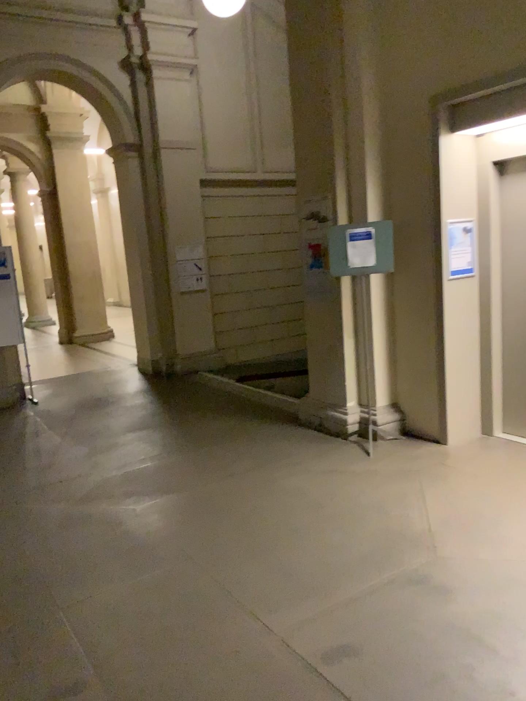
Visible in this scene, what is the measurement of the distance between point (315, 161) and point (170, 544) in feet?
10.9

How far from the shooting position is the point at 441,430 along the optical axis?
471 centimetres

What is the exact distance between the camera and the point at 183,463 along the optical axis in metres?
4.71

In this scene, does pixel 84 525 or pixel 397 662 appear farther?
pixel 84 525

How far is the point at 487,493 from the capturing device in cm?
372

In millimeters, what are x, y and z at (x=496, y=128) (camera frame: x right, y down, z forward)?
(1739, -1591, 4316)

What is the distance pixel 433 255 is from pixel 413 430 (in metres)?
1.49

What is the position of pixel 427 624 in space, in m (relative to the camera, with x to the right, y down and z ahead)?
(0.72, 1.22, 2.52)

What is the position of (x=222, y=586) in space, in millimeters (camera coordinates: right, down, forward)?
(-201, 1226, 2928)

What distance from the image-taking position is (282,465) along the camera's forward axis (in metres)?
4.52

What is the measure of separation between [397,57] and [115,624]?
432 cm

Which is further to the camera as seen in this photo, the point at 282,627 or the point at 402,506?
the point at 402,506

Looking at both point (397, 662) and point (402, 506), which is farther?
point (402, 506)

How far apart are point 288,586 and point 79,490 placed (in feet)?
6.65

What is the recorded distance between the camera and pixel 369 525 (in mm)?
3414

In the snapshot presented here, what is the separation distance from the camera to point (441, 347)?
4.60m

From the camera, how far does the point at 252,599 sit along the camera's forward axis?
9.16 ft

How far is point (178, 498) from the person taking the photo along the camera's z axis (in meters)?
4.02

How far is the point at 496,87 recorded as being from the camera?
3.94 metres

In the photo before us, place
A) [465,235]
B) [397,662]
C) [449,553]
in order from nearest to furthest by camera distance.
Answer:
[397,662] → [449,553] → [465,235]

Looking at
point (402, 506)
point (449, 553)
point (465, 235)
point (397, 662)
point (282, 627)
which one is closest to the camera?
point (397, 662)

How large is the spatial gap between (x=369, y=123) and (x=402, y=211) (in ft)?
2.49

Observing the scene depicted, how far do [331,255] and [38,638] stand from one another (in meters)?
3.45
